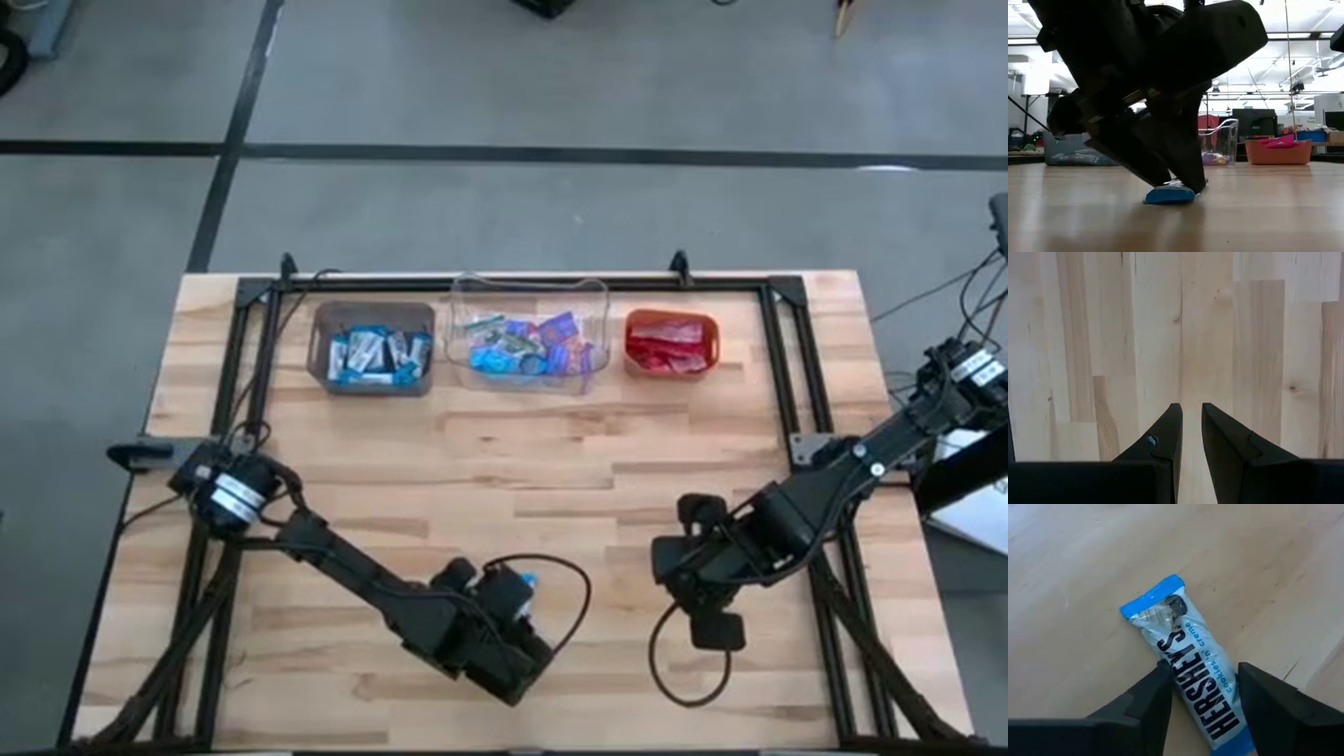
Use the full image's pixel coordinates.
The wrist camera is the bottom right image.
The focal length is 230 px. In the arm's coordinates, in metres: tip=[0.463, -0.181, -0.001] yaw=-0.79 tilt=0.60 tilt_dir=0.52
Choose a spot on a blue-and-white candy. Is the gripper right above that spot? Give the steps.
Blue-and-white candy: pixel (1190, 658)
Going straight down, the gripper lands at: (1205, 671)
Gap right in the image: about -0.010 m
Gap up in the image: about 0.006 m
Image right, in the arm's axes = (cos(yaw), sin(yaw)) = (cos(-0.79), sin(-0.79)) = (0.704, -0.710)
Image up, in the arm's axes = (-sin(yaw), cos(yaw)) = (0.710, 0.704)
Move = gap right * image right + gap up * image up = -0.010 * (0.704, -0.710) + 0.006 * (0.710, 0.704) = (-0.003, 0.011) m
Goal = tip + move = (0.463, -0.181) + (-0.003, 0.011) = (0.460, -0.170) m
Length of the move = sqrt((-0.003)^2 + 0.011^2) = 0.011 m
Lined up (within 0.02 m)? 0.011 < 0.02, so yes
